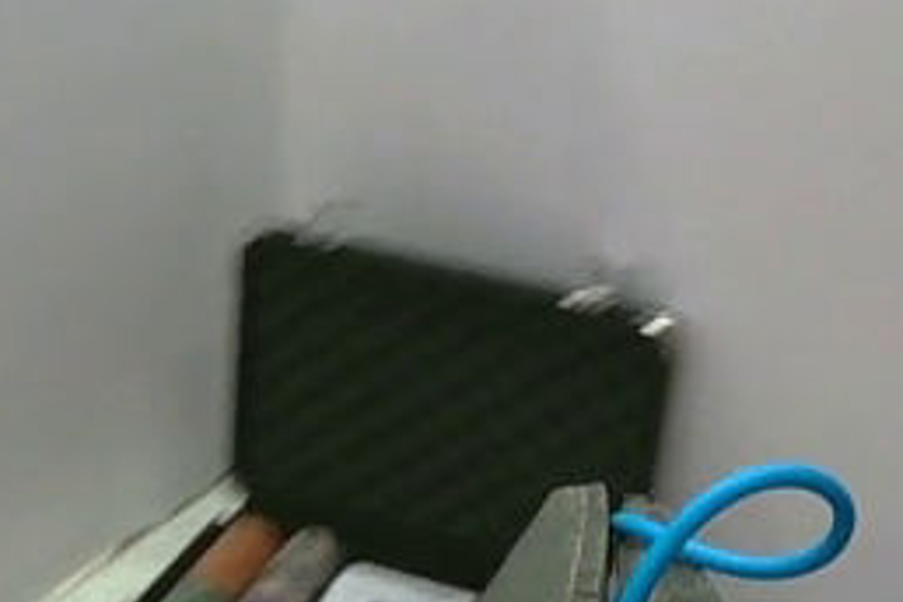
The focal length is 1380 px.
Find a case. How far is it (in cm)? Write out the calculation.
Pixel: (418, 397)
Opposite edges: (235, 379), (657, 463)
Span in pixels = sqrt((657 - 235)^2 + (463 - 379)^2) = 430 px
Actual span ≈ 29.8 cm
Distance = focal length * actual span / span in pixels = 1380 * 29.8 / 430 = 95.6 cm
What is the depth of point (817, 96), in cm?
78.7
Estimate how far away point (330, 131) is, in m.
0.962
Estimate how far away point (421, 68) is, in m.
0.906
